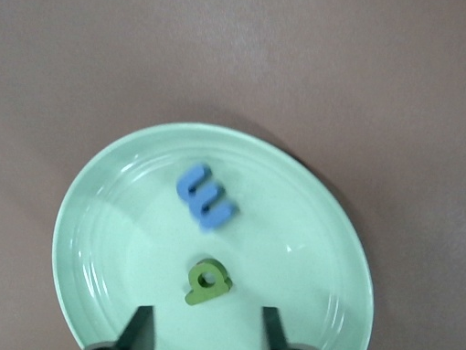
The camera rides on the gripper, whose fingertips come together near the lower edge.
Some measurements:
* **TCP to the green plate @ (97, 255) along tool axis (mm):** 83
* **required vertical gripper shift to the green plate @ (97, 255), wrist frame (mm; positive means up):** 19
